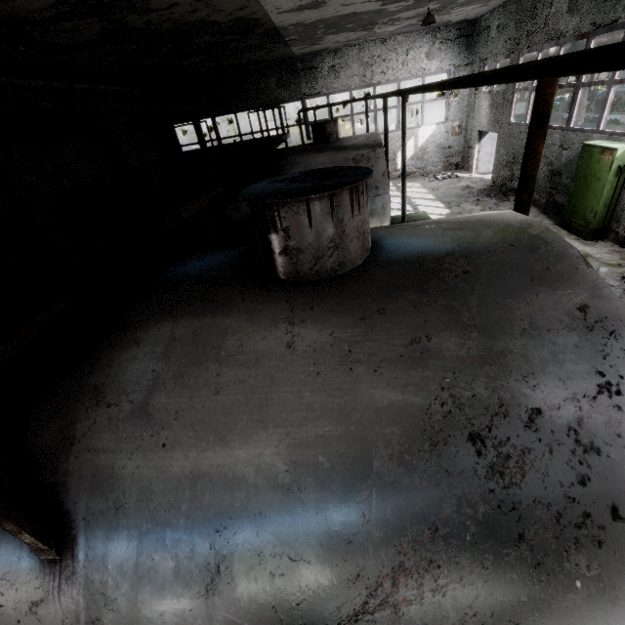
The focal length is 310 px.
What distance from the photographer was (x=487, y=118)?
15.3 m

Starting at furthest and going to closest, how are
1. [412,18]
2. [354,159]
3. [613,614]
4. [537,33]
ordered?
[412,18], [537,33], [354,159], [613,614]

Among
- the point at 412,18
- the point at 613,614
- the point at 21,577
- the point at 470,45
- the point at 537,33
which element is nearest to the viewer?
the point at 613,614

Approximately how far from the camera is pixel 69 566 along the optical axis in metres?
1.39

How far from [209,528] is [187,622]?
411 millimetres

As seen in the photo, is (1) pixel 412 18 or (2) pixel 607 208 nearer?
(2) pixel 607 208

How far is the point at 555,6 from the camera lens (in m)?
10.2

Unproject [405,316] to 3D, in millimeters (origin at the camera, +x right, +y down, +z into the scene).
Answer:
(456, 21, 1526)

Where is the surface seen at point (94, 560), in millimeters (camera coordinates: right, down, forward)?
(-965, 1095, 1382)

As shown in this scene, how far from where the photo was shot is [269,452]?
1360 mm

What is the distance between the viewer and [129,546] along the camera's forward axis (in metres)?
1.37

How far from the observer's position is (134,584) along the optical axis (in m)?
1.35

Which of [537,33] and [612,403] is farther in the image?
[537,33]

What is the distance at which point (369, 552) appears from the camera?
4.06 feet

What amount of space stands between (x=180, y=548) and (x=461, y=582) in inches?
44.9

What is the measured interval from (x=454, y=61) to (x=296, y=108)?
1092 centimetres

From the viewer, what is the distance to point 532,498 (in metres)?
1.18

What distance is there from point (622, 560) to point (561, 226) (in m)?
12.1

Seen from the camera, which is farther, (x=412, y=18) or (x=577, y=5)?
(x=412, y=18)

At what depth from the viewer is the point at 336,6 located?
927cm

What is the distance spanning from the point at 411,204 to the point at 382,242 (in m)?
14.3

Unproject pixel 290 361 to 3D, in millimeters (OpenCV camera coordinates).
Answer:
(-106, 237, 1505)

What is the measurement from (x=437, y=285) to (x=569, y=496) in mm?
993
